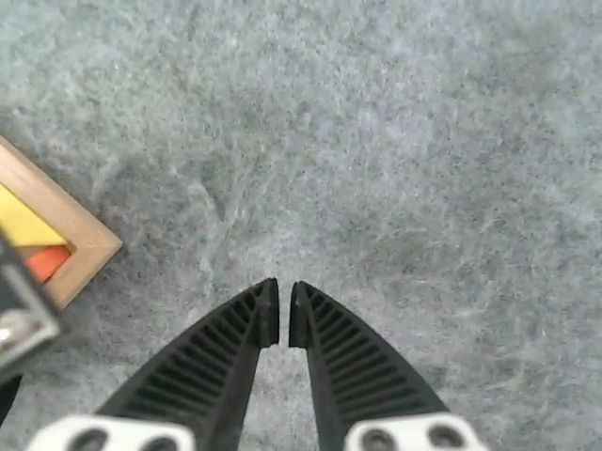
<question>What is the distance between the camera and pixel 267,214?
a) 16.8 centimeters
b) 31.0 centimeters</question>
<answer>a)</answer>
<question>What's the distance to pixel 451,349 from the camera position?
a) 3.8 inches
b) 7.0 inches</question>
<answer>b)</answer>
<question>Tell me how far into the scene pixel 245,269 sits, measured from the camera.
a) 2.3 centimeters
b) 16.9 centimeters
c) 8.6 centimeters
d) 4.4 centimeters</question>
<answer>b)</answer>
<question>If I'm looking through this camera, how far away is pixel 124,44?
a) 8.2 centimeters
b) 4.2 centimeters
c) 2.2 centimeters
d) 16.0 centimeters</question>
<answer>d)</answer>
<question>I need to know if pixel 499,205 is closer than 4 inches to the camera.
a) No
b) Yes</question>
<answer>a)</answer>
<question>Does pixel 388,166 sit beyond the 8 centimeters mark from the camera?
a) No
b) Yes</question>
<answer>b)</answer>
